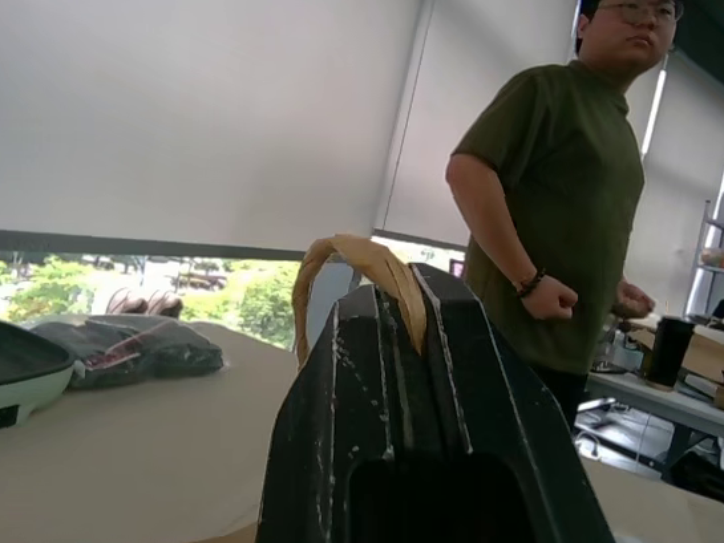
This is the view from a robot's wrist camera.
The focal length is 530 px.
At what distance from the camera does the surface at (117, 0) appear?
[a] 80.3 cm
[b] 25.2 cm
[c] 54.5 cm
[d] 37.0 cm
a
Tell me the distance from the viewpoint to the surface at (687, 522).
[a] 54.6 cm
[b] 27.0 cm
a
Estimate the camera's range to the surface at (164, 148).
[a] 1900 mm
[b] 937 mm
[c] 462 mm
b
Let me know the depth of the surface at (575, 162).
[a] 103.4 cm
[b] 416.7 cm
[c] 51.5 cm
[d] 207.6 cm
a
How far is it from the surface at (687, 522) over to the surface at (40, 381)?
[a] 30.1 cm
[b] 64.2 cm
b
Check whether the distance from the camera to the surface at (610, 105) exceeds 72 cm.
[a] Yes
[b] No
a
